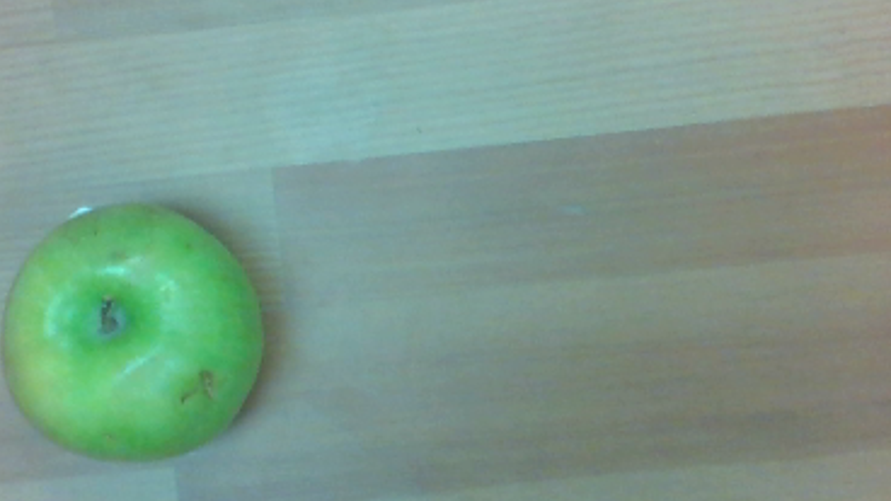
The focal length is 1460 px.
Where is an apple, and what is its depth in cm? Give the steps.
Pixel: (131, 332)
Edges: (3, 331), (262, 331)
Size in the image = 262 - 3 = 259 px
Physical size ≈ 6.7 cm
Distance = focal length · physical size / size in the image = 1460 · 6.7 / 259 = 37.8 cm
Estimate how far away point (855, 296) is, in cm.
42.4
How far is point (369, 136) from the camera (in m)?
0.43
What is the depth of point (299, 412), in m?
0.43
